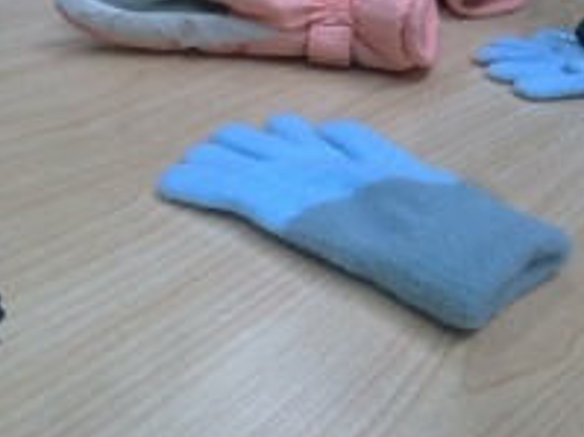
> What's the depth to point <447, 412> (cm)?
approx. 16.4 centimeters
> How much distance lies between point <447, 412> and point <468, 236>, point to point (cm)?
approx. 5.4 centimeters
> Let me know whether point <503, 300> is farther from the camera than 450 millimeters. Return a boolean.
false
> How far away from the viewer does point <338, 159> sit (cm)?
approx. 24.0 centimeters
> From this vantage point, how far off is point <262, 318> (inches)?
approx. 7.3 inches
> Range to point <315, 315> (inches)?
approx. 7.4 inches
